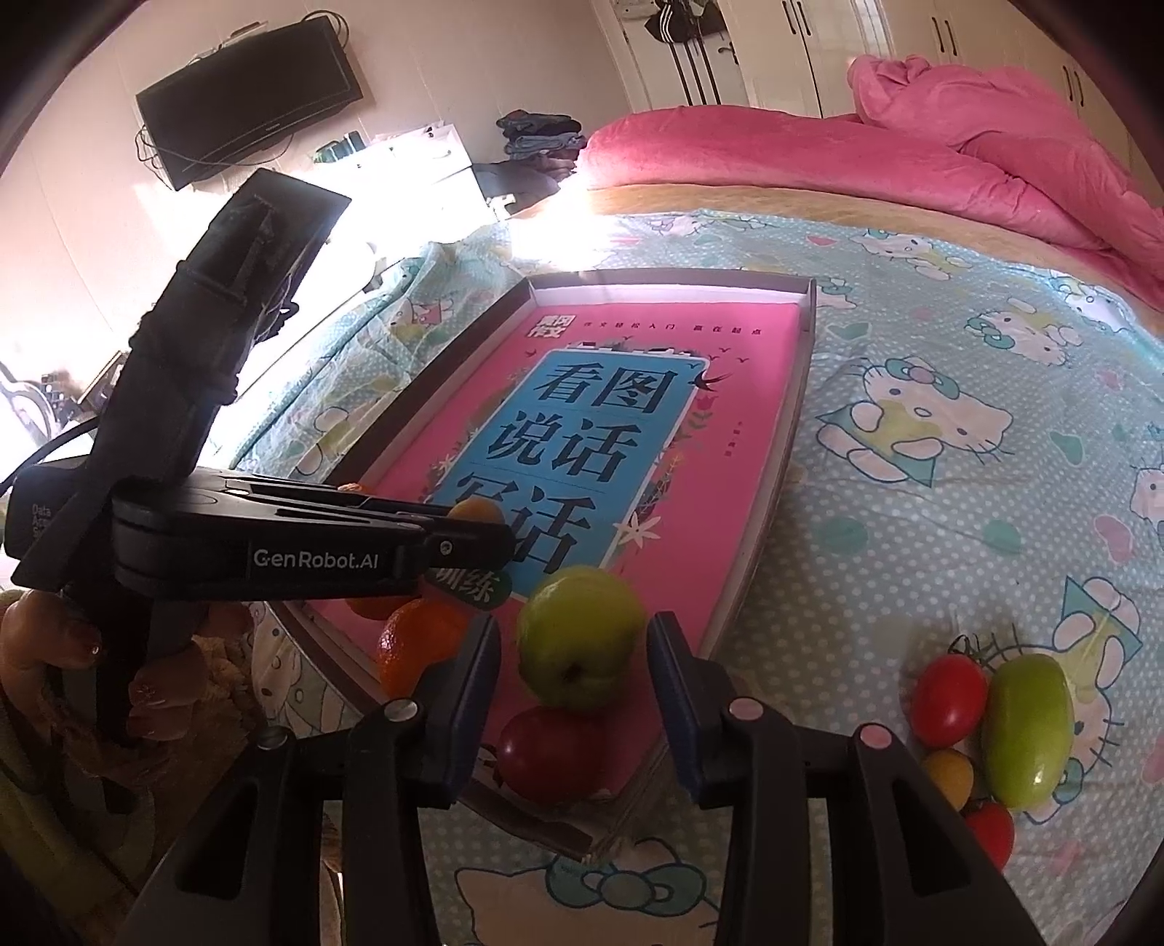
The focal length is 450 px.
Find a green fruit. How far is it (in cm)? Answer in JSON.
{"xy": [580, 625], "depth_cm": 12.2}
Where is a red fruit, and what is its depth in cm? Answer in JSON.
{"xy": [551, 753], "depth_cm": 11.3}
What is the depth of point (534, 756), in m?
0.113
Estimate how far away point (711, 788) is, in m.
0.064
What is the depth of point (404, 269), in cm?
55.0
